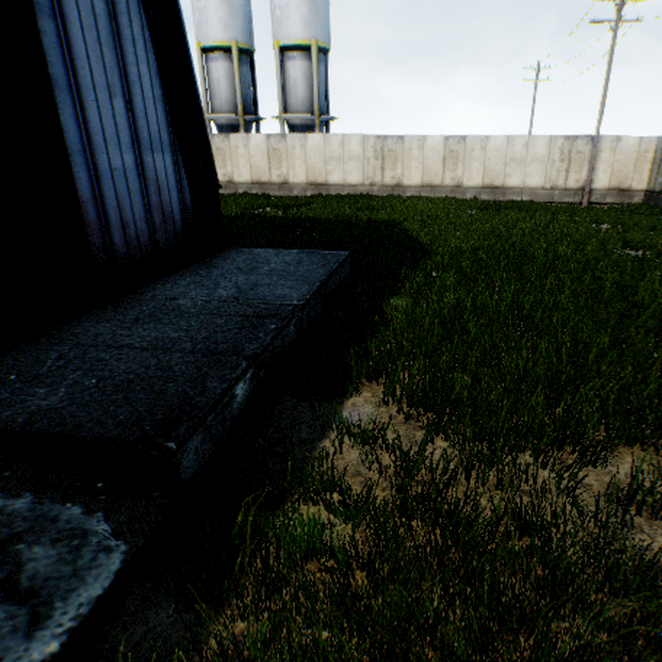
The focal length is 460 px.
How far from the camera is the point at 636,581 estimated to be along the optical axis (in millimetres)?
2972

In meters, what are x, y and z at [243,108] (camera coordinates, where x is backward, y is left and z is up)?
(-35.80, 6.23, 16.35)

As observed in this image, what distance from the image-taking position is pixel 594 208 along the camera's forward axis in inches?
878

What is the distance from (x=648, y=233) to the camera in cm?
1633

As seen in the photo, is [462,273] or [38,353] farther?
[462,273]

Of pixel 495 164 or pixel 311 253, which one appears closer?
pixel 311 253

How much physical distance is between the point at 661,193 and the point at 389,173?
50.2ft

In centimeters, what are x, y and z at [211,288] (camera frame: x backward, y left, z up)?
(-871, 211, 76)

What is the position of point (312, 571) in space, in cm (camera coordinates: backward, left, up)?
(-357, 13, -187)

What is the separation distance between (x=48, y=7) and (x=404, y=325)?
672 centimetres

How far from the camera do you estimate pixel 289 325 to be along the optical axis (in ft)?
23.4

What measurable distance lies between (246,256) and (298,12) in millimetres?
28712

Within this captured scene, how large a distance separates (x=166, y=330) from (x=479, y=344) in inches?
180

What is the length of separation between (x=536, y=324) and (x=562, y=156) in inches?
921

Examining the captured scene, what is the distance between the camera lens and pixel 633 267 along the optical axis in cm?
1130

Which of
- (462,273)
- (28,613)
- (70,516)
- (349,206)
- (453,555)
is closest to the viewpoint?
(28,613)

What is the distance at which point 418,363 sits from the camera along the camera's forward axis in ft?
20.0

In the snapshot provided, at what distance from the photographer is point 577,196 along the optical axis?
2696cm

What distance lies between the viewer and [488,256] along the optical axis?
1277 centimetres

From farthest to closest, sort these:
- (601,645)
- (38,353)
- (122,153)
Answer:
(122,153) > (38,353) > (601,645)

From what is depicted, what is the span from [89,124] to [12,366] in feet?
14.0

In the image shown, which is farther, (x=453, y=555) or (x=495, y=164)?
(x=495, y=164)

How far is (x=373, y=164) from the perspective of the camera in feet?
95.5
